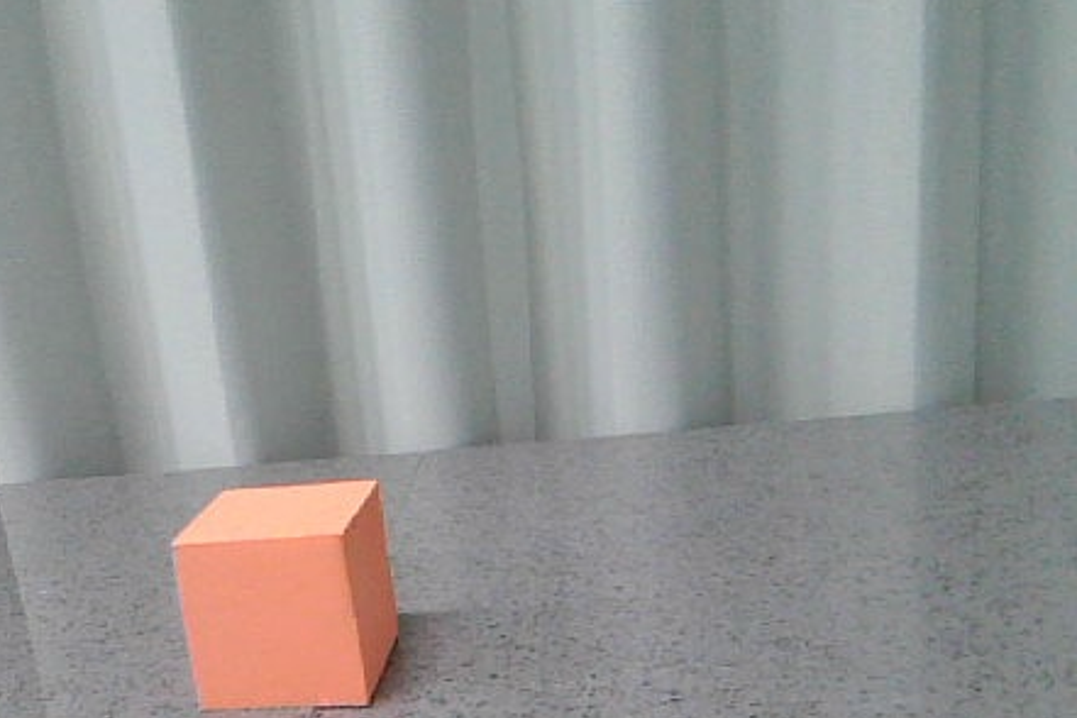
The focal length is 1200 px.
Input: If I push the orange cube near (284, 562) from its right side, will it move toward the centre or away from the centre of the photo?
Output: away from the centre
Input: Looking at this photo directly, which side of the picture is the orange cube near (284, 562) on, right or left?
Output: left
